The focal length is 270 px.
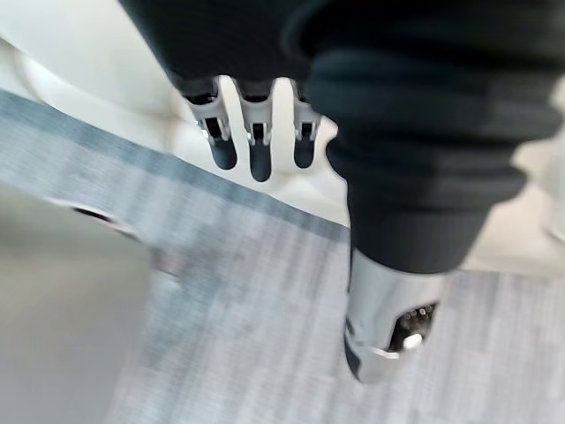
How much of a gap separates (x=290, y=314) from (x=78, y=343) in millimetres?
565

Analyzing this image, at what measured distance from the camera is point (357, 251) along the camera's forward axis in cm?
7.1

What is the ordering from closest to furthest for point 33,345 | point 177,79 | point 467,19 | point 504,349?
point 467,19, point 177,79, point 33,345, point 504,349

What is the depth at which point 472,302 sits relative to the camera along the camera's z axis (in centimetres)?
94.6

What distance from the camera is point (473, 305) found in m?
0.949

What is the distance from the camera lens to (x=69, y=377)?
0.625 feet

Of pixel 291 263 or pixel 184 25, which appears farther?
pixel 291 263

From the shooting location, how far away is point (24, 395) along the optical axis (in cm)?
15.8

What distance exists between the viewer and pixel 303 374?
28.56 inches

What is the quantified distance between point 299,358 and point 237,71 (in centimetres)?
77.4

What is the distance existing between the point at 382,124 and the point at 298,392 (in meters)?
0.821

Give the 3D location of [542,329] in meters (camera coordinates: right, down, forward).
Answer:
(1.038, 0.454, 1.092)

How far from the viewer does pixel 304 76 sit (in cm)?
6.6

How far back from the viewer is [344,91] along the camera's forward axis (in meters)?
0.053

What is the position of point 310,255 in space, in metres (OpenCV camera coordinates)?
(0.056, 0.104, 0.757)

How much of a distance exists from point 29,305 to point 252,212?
529mm

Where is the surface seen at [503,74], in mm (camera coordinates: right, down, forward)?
(34, -23, 43)

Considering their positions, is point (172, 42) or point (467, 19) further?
point (172, 42)

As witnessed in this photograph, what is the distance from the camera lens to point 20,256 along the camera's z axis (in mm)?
173

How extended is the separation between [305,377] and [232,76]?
2.651 feet

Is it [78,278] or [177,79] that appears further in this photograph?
[78,278]

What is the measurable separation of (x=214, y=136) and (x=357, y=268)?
11.5cm

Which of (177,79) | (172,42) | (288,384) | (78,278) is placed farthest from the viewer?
(288,384)
